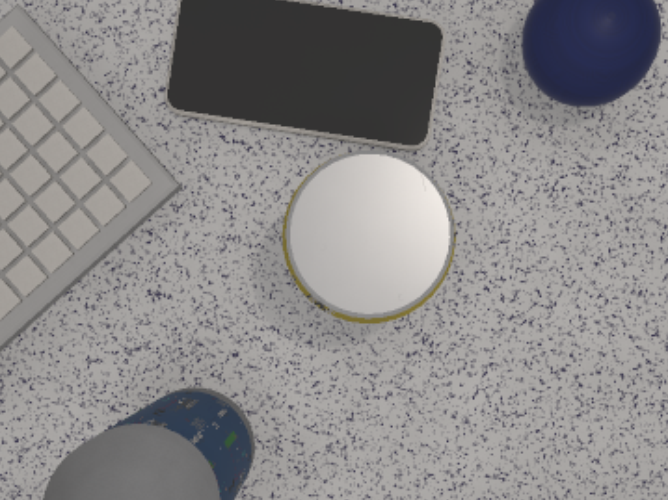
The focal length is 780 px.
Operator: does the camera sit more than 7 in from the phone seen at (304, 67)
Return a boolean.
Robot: true
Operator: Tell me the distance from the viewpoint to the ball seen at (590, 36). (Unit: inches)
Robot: 14.5
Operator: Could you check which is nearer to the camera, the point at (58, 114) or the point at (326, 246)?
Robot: point at (326, 246)
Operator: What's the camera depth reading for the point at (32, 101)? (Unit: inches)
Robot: 16.7
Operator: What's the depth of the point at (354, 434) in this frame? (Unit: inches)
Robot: 16.8
